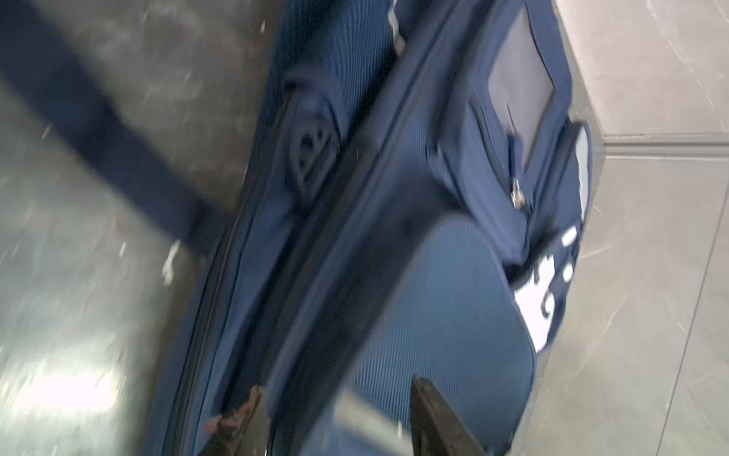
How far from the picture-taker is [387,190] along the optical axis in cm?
13.9

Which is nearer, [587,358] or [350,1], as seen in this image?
[350,1]

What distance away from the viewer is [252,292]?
0.116 m

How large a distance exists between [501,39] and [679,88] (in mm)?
571

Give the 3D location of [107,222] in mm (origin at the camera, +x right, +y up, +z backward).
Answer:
(-116, 2, -130)

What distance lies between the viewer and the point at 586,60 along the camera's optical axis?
0.543 m

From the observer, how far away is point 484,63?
18.3cm

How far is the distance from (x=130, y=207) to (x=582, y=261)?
0.844m

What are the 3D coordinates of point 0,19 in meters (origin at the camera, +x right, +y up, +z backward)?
(-0.129, 0.069, -0.099)

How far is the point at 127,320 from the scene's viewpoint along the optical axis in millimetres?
141

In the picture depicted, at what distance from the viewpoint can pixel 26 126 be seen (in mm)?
108

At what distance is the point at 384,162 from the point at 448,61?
7.3cm

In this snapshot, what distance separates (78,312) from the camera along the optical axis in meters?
0.127

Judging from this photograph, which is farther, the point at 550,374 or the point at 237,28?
the point at 550,374

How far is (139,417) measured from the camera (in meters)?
0.150

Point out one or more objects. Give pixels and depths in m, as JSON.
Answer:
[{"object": "bag strap", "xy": [66, 98], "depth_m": 0.115}]

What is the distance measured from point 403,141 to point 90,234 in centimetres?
14.7

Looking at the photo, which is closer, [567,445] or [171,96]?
[171,96]
